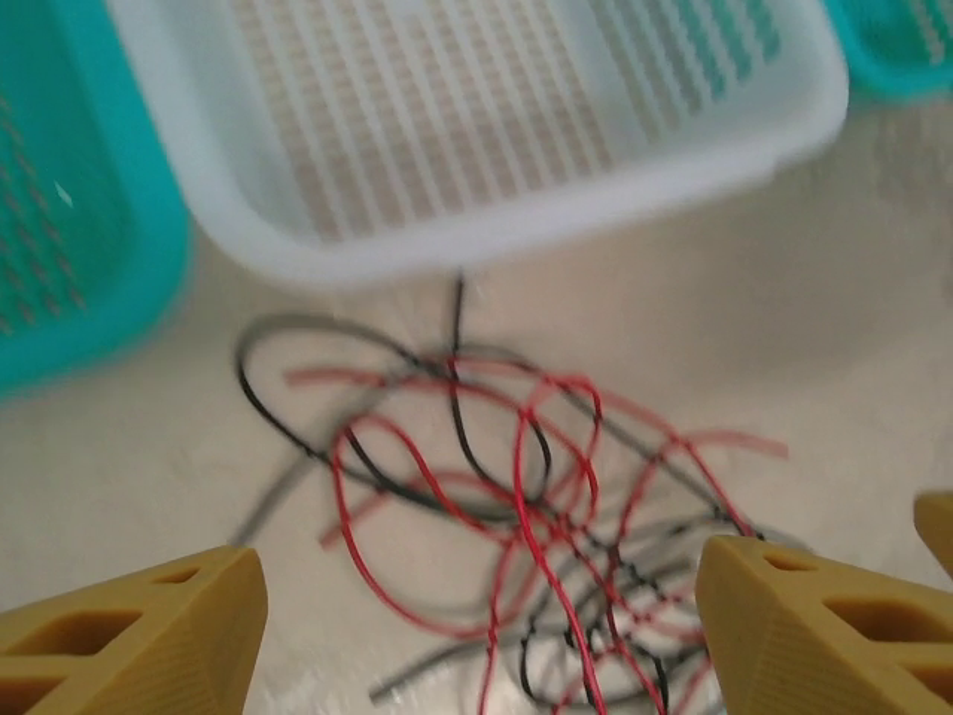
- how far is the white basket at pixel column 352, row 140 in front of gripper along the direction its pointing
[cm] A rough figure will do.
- 22 centimeters along the approach axis.
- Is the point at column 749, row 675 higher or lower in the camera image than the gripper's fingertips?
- In the camera image, the point at column 749, row 675 appears lower than the gripper's fingertips.
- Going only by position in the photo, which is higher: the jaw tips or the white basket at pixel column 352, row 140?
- In the photo, the white basket at pixel column 352, row 140 appears higher than the jaw tips.
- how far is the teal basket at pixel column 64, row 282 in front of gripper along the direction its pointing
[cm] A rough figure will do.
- 15 centimeters along the approach axis.
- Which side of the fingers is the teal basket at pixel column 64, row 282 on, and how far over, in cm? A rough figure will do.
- Estimate: 16 centimeters left.
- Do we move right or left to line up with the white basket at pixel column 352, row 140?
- For the white basket at pixel column 352, row 140, it's left.
